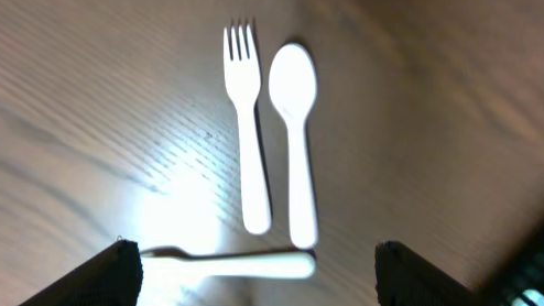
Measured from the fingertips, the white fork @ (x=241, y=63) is 19 centimeters away.
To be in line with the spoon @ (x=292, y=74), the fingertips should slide 3 centimeters to the right.
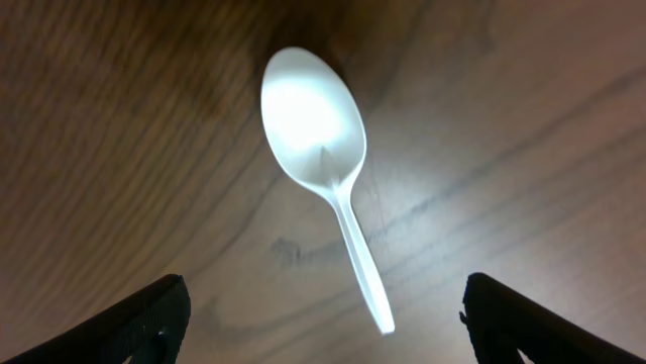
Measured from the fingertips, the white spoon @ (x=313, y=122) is 7 centimeters away.
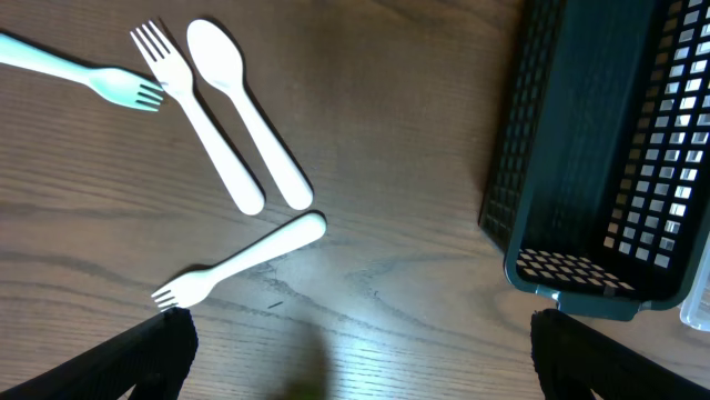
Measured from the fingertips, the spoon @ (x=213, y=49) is 25 centimeters away.
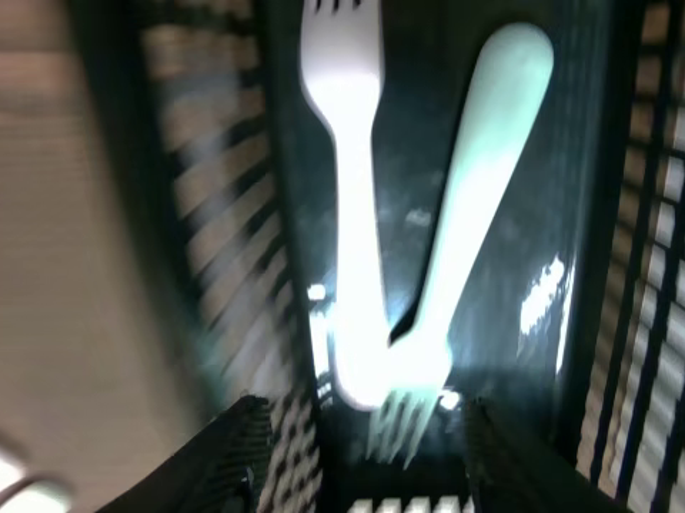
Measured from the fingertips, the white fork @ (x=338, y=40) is 11 centimeters away.
